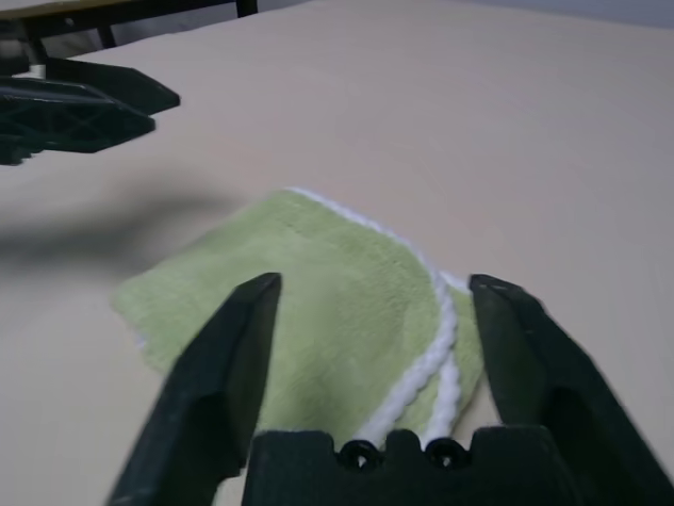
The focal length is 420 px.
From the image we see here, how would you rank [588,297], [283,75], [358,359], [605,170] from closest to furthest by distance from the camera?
1. [358,359]
2. [588,297]
3. [605,170]
4. [283,75]

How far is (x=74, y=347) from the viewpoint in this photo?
0.220m

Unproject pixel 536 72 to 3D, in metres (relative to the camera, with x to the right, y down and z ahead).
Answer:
(0.275, -0.249, 0.582)

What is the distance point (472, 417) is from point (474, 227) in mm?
151

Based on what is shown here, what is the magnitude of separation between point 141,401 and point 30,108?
146 millimetres

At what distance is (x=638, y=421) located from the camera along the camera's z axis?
0.200m

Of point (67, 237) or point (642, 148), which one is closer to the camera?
point (67, 237)

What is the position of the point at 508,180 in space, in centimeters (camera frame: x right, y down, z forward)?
(14.6, -6.2, 36.0)

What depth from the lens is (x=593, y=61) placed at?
634 millimetres

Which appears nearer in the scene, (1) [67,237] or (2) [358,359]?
(2) [358,359]

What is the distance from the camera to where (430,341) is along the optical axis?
0.204 m

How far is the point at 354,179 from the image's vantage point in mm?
352

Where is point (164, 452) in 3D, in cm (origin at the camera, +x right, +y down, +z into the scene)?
(-2.7, 3.1, 6.4)

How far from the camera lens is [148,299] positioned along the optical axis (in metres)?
0.244

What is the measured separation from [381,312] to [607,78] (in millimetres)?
569

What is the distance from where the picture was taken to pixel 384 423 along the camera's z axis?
6.89 inches

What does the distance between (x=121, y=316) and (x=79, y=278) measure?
49 millimetres

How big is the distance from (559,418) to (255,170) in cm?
31.5

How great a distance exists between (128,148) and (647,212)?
444 mm

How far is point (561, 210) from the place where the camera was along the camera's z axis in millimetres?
328

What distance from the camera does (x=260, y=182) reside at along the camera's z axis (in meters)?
0.344

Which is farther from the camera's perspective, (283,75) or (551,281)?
(283,75)

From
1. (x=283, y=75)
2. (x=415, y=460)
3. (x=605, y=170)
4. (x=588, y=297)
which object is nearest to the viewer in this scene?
(x=415, y=460)
